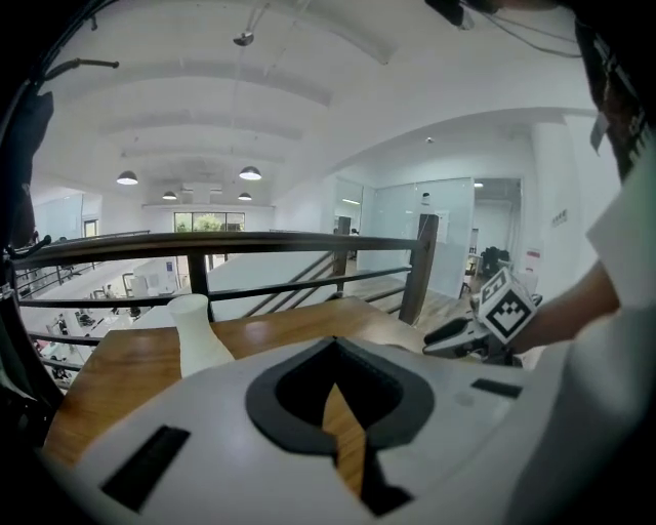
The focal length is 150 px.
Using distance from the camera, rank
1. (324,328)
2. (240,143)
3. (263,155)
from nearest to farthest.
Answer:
(324,328)
(240,143)
(263,155)

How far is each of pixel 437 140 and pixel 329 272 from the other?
3.30m

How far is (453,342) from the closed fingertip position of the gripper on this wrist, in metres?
0.22

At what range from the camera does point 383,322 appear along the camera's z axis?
0.53 m

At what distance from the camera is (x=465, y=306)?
2.22 metres

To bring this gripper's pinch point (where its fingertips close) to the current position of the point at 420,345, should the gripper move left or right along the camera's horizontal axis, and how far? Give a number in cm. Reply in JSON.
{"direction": "right", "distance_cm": 26.9}

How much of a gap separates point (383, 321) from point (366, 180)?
4076mm

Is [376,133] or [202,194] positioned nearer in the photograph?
[376,133]

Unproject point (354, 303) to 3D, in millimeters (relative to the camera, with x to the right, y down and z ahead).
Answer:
(108, 178, 674)

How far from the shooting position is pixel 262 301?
1.98 m

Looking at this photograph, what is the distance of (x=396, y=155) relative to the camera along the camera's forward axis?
3075mm

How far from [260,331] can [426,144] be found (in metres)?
4.03

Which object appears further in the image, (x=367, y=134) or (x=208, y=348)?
(x=367, y=134)

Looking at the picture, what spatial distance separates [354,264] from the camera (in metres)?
4.39

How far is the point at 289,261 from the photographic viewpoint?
7.290 ft

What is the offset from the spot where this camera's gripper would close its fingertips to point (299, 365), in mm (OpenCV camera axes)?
(-23, -3, -43)

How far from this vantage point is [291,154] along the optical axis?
3825 mm

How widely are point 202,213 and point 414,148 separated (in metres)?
6.61

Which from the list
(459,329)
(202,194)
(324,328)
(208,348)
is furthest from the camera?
(202,194)

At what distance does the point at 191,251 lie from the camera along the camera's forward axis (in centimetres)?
41.3

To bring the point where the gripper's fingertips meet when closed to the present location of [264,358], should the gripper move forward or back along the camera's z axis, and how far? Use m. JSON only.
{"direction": "back", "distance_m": 0.039}

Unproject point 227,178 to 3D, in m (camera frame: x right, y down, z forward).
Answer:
(-3.603, -2.957, 4.458)

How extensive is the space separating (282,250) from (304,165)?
3.45 m

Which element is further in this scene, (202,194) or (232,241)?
(202,194)

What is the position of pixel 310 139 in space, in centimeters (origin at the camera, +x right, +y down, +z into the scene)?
(-44.6, -276.7, 292.7)

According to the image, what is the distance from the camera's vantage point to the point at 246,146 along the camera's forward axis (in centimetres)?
323.3

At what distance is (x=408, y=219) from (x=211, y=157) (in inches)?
218.20
